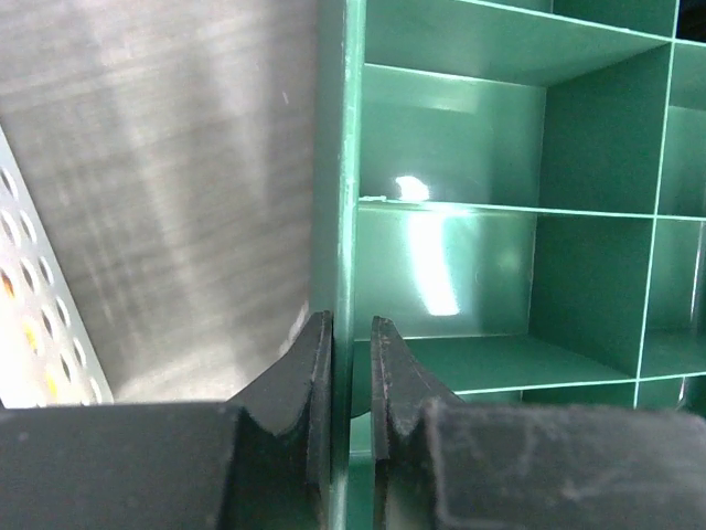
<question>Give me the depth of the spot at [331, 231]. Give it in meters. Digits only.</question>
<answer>0.138</answer>
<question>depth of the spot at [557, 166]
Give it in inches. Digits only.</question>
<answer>8.2</answer>
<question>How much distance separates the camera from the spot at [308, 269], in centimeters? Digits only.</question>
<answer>20.2</answer>
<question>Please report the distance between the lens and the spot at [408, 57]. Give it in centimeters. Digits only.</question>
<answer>18.7</answer>
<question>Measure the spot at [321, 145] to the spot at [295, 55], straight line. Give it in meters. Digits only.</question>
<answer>0.048</answer>
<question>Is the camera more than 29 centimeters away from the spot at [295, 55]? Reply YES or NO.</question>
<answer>NO</answer>
